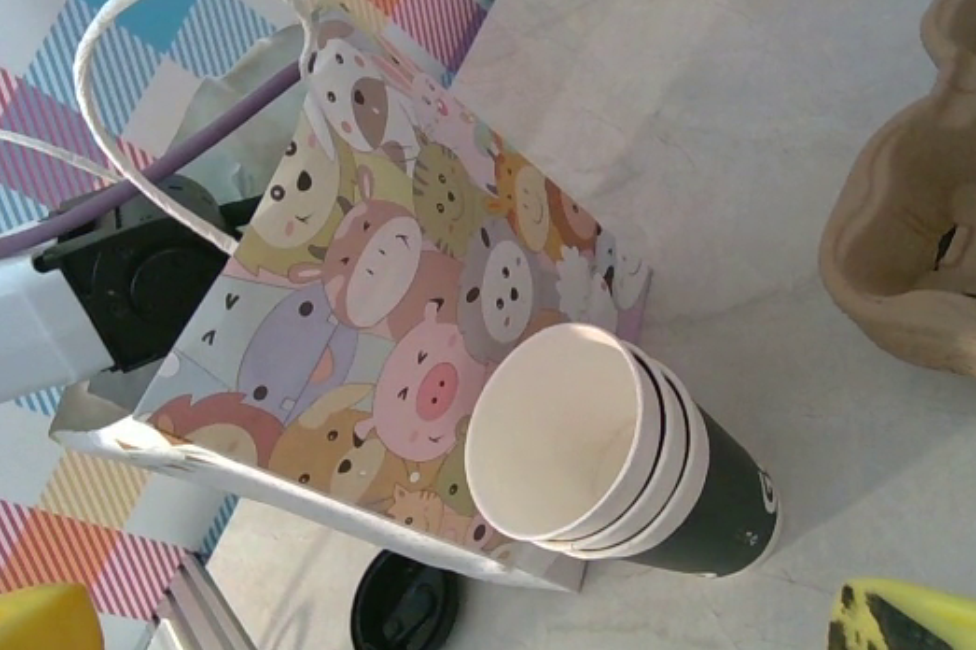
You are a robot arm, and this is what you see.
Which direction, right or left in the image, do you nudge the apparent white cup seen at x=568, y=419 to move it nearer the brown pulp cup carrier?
Right
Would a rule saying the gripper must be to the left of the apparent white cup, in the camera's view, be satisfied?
Yes
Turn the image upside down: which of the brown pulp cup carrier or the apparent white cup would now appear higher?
The apparent white cup
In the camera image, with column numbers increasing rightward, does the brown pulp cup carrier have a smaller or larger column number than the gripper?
Larger
